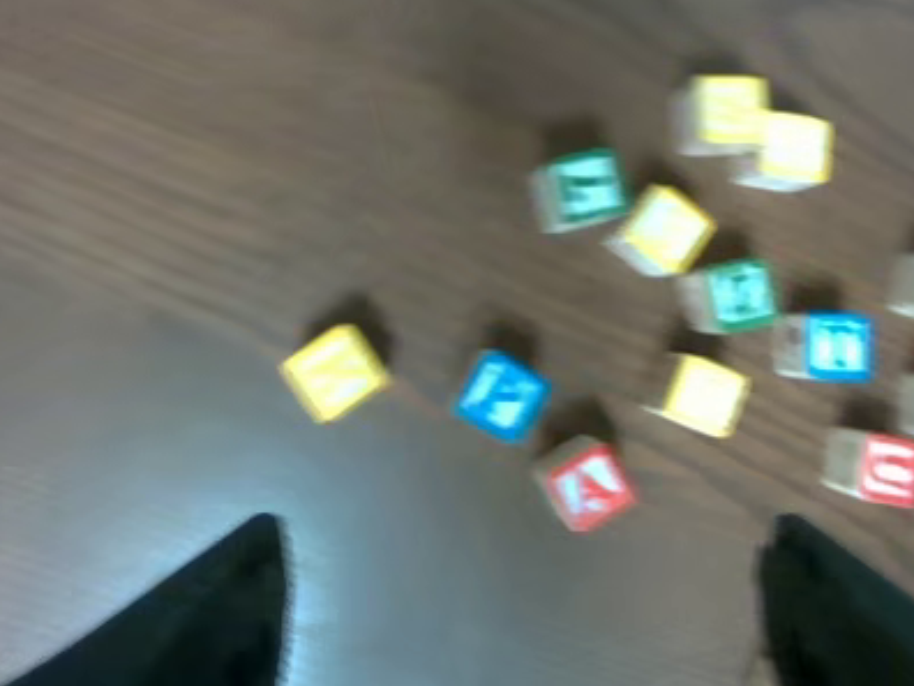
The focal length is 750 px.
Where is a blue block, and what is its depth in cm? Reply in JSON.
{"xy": [502, 398], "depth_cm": 32.4}
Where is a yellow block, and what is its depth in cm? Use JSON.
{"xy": [707, 391], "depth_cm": 34.0}
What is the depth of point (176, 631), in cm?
6.9
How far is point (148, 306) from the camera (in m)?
0.328
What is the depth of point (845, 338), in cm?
35.3
